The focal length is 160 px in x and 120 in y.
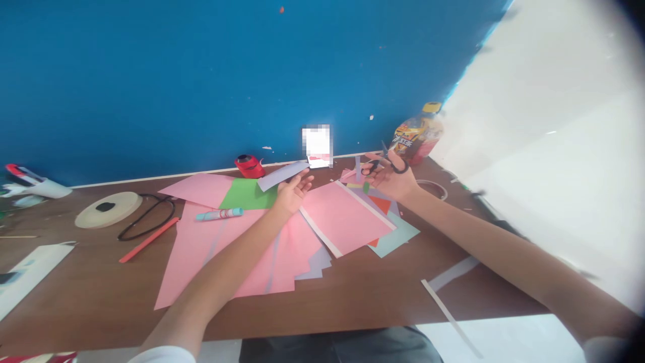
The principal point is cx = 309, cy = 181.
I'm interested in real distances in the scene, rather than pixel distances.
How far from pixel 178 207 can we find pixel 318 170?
42.2 cm

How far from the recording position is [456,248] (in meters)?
0.292

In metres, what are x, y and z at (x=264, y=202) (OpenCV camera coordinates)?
(-0.120, 0.076, 0.425)

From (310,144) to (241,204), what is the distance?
29.0 cm

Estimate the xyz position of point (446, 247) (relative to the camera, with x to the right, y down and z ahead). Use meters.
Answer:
(0.255, 0.164, 0.293)

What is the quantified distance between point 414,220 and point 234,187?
478mm

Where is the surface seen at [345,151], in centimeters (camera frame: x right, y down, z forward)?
(11.7, -12.7, 51.5)

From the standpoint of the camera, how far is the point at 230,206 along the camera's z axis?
0.419m

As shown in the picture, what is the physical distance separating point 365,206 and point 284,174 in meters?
0.242

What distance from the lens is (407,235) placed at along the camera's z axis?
1.046ft

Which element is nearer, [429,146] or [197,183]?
[429,146]

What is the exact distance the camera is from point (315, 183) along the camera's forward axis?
457mm

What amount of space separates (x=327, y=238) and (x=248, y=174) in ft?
1.061

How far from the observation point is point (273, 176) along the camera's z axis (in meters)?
0.459

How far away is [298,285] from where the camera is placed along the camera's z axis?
27.2cm

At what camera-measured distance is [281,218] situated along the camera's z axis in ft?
1.113

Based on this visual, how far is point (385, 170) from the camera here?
0.366 metres

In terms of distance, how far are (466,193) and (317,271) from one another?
0.415 metres

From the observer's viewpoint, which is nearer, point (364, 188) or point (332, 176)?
point (364, 188)

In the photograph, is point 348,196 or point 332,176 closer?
point 348,196

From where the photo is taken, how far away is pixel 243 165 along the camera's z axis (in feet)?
1.459
